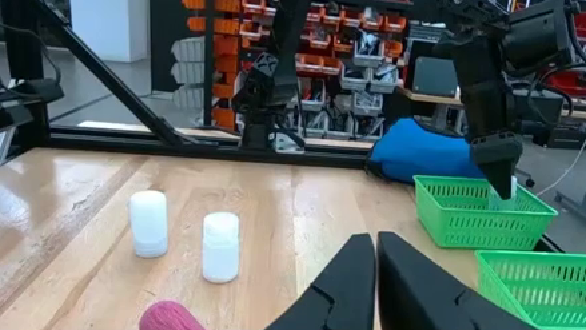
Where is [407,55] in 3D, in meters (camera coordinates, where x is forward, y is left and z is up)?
(2.247, -0.610, 0.579)

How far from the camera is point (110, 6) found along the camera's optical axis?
15.281 ft

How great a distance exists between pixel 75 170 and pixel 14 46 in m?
0.22

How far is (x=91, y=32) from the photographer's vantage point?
477.2 cm

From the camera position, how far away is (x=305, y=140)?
821 millimetres

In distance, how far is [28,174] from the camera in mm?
632

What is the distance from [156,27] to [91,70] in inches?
143.66

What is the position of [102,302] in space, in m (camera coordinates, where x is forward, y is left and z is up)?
(0.377, 0.161, -0.117)

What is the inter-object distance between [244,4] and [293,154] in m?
1.78

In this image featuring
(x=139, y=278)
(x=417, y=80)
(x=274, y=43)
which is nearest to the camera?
(x=139, y=278)

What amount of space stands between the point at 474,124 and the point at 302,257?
26.6 centimetres

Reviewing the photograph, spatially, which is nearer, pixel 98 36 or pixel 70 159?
pixel 70 159

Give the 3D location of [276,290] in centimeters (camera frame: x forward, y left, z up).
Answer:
(40.7, 1.4, -11.8)

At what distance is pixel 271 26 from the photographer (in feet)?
2.25

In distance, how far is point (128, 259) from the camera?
442mm

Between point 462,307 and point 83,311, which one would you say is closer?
point 462,307

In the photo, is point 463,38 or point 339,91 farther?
point 339,91

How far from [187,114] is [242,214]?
2612mm

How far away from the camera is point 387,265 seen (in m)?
0.08

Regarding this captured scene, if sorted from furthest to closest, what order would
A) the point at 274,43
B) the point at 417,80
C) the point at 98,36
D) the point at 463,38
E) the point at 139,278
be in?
1. the point at 98,36
2. the point at 417,80
3. the point at 274,43
4. the point at 463,38
5. the point at 139,278

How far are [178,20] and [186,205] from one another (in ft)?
12.34

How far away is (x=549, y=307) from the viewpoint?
390 millimetres

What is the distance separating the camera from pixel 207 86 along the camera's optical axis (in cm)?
273.7
